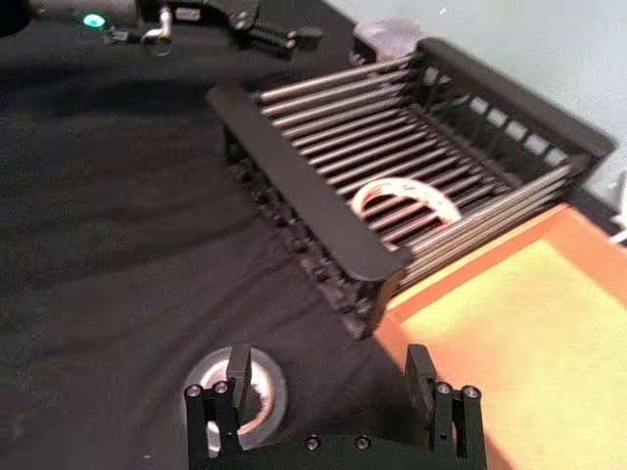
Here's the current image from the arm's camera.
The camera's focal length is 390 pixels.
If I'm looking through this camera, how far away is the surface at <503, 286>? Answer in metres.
roughly 0.31 m
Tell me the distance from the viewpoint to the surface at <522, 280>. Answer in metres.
roughly 0.32 m
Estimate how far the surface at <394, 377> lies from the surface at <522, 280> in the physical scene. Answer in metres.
roughly 0.14 m
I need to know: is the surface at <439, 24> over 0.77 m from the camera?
nope
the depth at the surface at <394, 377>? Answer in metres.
roughly 0.26 m
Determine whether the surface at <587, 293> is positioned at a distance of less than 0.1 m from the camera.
nope
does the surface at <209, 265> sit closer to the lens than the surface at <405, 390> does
nope
